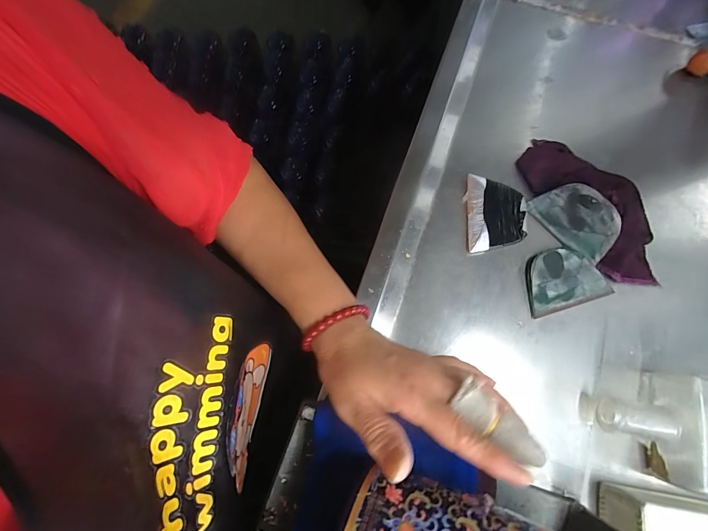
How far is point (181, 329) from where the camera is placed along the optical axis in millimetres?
212

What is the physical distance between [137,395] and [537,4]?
0.610 metres

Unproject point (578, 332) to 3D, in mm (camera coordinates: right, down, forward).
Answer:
(215, 64, 332)

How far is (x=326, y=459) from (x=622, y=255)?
34.3 cm

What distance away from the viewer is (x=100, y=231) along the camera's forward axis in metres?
0.173

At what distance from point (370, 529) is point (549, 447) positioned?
7.82 inches

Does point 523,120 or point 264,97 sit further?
point 264,97

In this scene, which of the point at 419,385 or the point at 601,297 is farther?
the point at 601,297

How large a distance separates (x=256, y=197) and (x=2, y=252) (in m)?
0.187

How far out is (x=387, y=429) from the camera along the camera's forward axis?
0.211 metres

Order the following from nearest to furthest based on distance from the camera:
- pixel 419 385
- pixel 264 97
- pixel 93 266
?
pixel 93 266 < pixel 419 385 < pixel 264 97

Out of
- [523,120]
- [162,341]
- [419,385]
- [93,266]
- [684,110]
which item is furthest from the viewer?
[523,120]

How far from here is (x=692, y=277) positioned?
13.72 inches

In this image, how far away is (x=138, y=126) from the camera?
0.190 m

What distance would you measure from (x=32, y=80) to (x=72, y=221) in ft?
0.209

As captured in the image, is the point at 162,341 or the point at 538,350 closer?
the point at 162,341

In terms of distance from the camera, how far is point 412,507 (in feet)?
0.665

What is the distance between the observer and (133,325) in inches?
7.31

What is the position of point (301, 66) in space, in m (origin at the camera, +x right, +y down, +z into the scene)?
(-0.147, -0.557, 0.968)

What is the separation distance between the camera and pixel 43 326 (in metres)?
0.150

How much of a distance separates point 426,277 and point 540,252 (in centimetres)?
12.0

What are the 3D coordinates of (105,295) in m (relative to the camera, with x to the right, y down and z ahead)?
(-0.124, 0.015, 0.172)

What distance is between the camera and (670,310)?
342 millimetres
